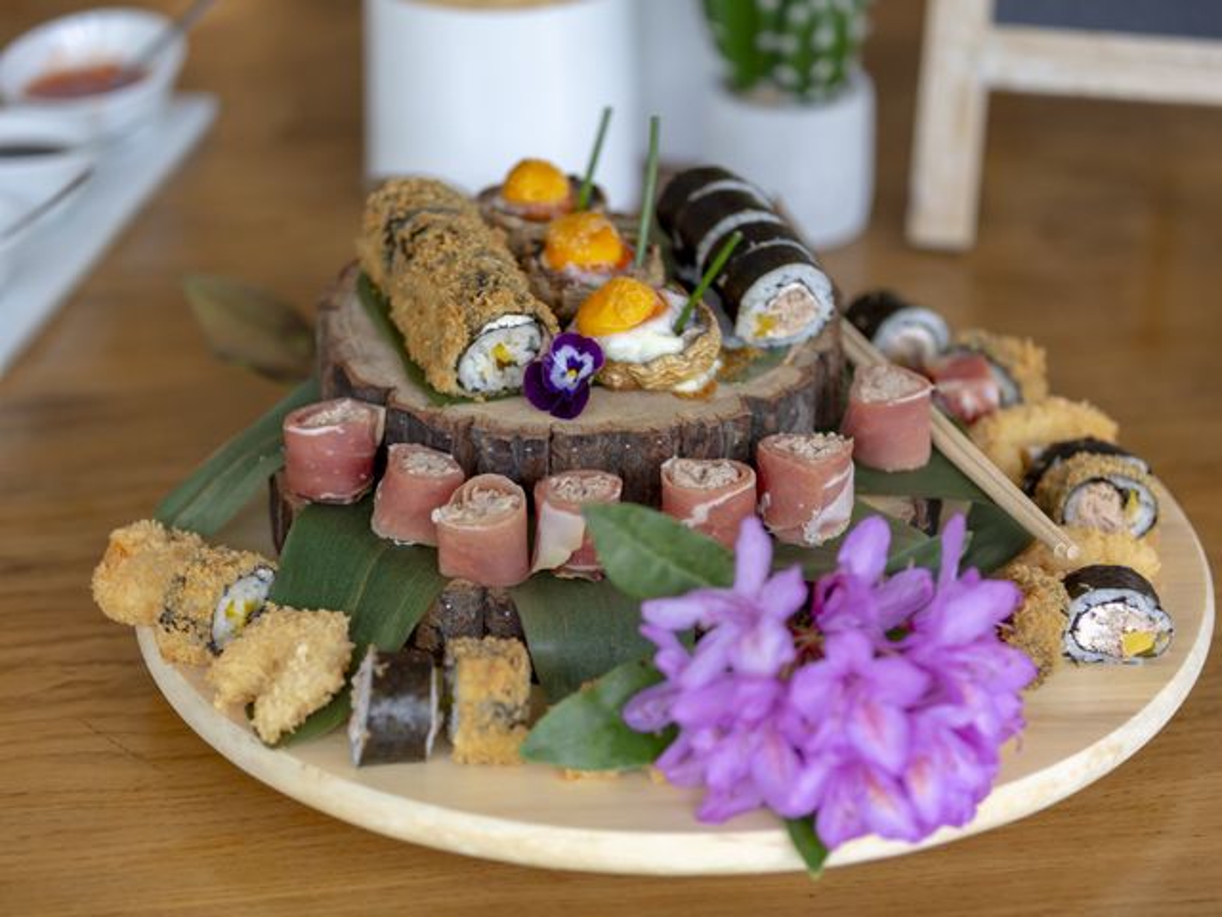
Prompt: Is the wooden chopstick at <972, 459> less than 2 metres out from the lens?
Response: yes

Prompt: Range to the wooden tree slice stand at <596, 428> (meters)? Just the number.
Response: 1.114

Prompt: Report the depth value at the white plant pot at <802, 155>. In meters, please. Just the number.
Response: 1.578

